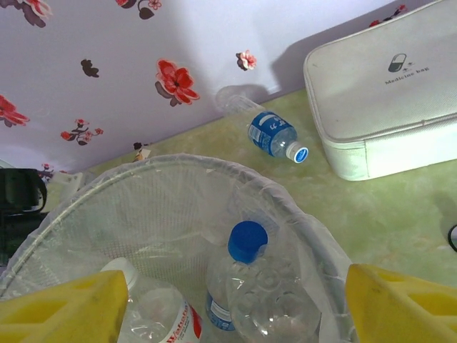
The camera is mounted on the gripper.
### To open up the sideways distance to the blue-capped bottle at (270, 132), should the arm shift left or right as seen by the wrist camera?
left

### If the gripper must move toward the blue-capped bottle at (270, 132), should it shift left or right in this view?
right

